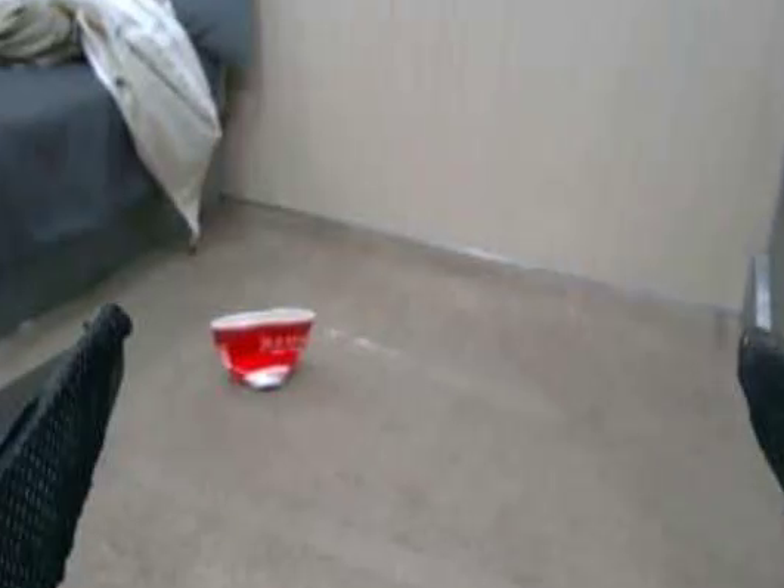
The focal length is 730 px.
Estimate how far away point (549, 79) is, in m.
1.451
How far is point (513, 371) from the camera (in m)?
1.222
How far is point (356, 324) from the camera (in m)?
1.323
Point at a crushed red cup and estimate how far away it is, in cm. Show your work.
Location: (262, 344)
Opposite edges: (222, 355), (305, 344)
Apparent span = √((305 - 222)² + (355 - 344)²) = 84 px
Actual span ≈ 13.0 cm
Distance = focal length · actual span / apparent span = 730 · 13.0 / 84 = 113.0 cm
